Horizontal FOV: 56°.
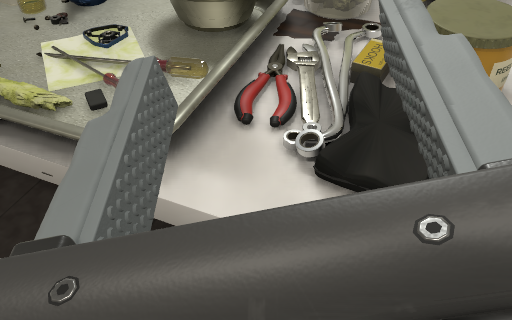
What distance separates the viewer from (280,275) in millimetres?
60

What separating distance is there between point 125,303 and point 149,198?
60 mm

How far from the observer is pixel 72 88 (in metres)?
0.445

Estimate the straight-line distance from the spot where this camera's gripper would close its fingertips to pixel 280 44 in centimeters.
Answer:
36.1

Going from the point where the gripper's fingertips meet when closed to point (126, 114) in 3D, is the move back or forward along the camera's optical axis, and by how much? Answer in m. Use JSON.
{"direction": "back", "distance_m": 0.023}

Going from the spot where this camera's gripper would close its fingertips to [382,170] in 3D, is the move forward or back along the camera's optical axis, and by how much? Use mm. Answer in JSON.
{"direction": "forward", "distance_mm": 186}

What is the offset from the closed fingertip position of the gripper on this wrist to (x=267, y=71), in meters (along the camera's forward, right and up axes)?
(0.307, 0.006, 0.051)

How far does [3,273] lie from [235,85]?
0.388 metres

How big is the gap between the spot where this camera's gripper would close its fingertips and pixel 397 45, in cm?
4.4

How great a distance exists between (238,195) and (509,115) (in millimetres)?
266

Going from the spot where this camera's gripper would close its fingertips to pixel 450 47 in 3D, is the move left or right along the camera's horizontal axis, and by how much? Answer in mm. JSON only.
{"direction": "right", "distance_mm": 39}

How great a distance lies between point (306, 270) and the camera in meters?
0.060

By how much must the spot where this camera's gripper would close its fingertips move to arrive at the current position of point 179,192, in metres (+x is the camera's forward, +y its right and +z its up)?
(0.198, -0.059, -0.055)

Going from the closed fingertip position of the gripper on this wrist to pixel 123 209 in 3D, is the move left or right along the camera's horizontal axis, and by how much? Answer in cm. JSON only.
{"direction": "left", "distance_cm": 3.4}

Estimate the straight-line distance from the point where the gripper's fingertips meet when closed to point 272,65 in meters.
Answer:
0.318

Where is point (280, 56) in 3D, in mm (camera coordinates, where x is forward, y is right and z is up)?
(478, 24, 102)

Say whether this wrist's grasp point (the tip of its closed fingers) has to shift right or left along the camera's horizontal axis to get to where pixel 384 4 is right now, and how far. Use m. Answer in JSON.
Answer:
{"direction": "right", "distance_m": 0.031}

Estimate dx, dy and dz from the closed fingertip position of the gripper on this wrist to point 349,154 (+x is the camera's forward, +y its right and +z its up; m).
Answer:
(0.200, 0.063, -0.028)

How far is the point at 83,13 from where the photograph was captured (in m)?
0.564

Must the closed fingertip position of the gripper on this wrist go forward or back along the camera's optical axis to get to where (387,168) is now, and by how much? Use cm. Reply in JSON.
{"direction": "forward", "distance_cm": 18.9}
